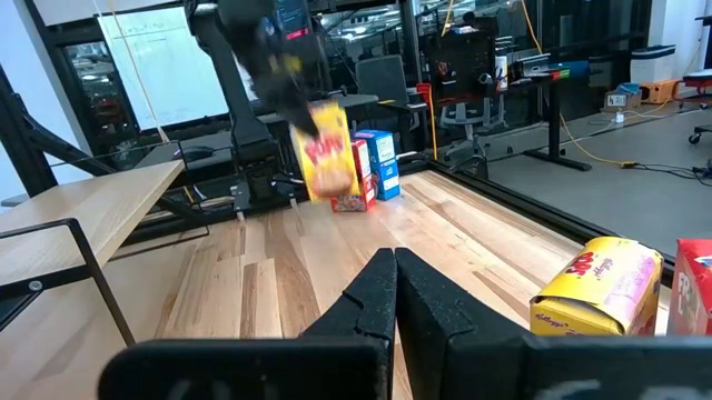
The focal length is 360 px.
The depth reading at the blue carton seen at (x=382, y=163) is 0.67m.
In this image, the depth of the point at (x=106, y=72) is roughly 2.66m.
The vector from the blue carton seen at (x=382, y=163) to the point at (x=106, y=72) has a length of 2.92m.
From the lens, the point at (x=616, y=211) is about 2.33m away.
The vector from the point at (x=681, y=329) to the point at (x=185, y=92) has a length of 2.70m.
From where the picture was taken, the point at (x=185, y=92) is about 2.39m away.
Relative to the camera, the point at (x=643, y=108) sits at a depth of 4.18m.
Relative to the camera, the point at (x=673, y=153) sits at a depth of 2.96m.
